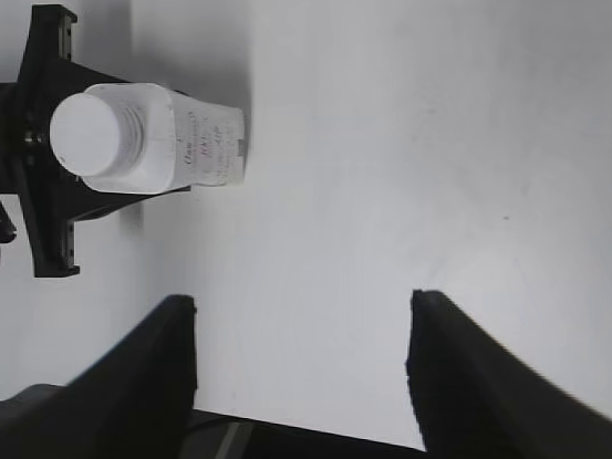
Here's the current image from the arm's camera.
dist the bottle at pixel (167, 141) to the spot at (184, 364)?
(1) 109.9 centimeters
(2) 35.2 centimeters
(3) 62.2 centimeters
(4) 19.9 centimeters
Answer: 4
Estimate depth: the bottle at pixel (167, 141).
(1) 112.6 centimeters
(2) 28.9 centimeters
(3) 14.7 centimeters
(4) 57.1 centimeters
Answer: 2
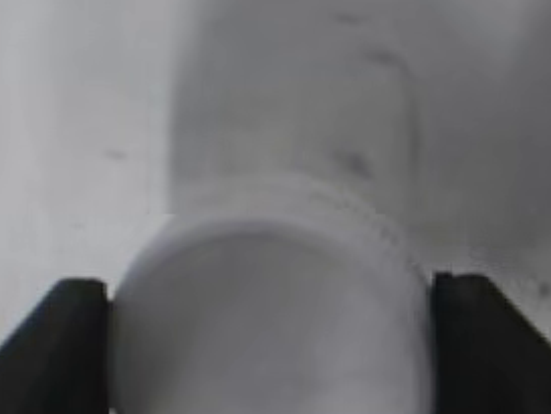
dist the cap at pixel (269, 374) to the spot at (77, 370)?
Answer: 2.3 centimeters.
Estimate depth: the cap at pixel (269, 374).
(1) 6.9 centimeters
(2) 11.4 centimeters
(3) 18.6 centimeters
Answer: 2
